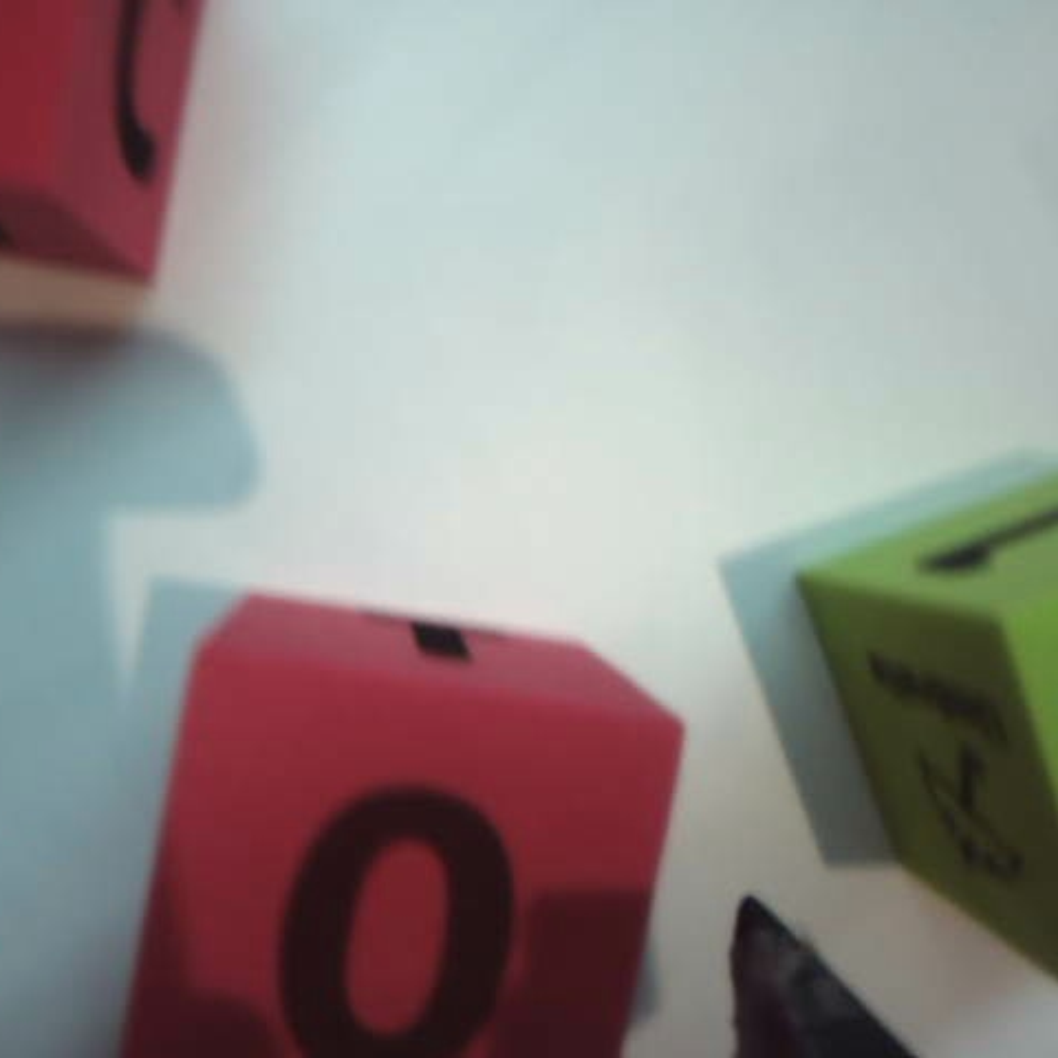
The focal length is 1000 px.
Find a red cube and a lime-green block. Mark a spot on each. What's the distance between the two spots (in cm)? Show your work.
Red cube: at (413, 832), depth: about 10.0 cm
Lime-green block: at (977, 629), depth: about 11.0 cm
Offset across the image: about 6.4 cm
Depth offset = 11.0 - 10.0 = 1.0 cm
Distance = sqrt(offset across the image^2 + depth offset^2) = sqrt(6.4^2 + 1.0^2) = 6.5 cm
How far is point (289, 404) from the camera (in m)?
0.147
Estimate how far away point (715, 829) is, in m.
0.156
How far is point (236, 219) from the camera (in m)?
0.145
